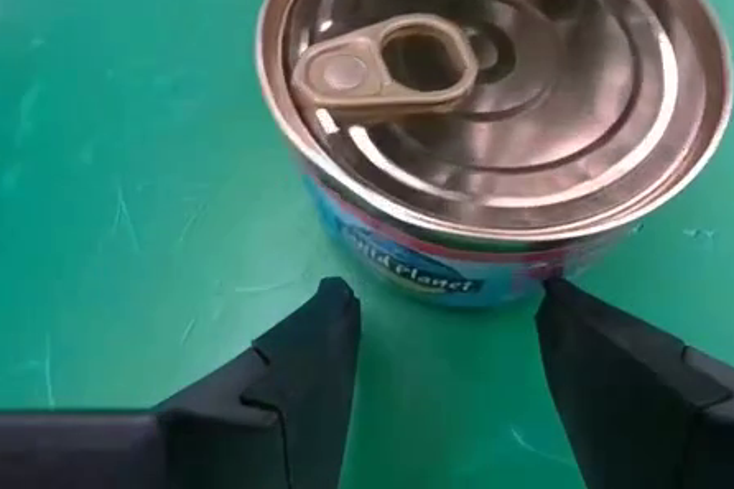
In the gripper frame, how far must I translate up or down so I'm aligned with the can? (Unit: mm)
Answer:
up: 42
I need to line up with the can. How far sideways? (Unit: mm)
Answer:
right: 10
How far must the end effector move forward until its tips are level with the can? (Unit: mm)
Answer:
12
